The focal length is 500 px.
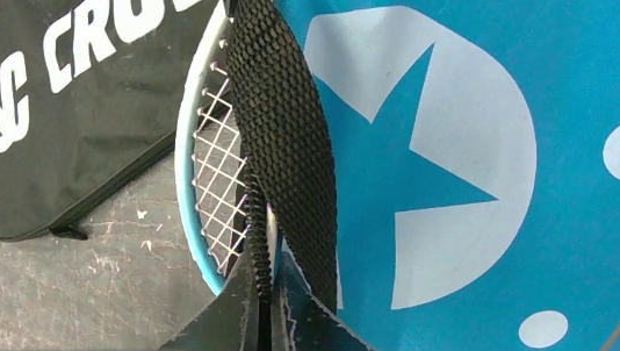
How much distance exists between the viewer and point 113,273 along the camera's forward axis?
1.283 feet

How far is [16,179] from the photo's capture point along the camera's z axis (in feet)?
1.398

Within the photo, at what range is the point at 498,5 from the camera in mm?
205

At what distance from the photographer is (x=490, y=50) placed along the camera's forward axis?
8.19 inches

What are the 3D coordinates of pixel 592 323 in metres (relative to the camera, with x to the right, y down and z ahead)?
(0.121, 0.064, 0.221)

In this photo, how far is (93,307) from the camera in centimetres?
40.3

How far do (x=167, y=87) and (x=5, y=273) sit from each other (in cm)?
29.8

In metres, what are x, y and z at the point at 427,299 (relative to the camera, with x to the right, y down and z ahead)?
(0.052, 0.056, 0.226)

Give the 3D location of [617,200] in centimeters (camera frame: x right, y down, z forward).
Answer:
(12.7, 1.1, 21.6)

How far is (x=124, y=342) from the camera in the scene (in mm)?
379

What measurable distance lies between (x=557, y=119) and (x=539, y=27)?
3.8 centimetres

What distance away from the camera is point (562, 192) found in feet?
0.718

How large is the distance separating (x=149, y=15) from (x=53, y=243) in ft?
0.773

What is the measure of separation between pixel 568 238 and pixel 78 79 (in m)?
0.327

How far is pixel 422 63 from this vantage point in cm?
20.4

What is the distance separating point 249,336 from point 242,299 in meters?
0.019

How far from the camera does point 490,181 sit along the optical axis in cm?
21.8

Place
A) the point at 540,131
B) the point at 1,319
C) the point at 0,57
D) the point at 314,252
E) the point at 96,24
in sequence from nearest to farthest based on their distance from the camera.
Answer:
the point at 314,252 < the point at 540,131 < the point at 96,24 < the point at 0,57 < the point at 1,319

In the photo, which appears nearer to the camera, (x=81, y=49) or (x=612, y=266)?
(x=612, y=266)

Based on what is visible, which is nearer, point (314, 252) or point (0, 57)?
point (314, 252)

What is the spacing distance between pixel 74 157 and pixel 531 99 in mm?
324

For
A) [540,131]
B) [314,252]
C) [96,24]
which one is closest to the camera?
[314,252]

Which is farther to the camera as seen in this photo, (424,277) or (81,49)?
(81,49)
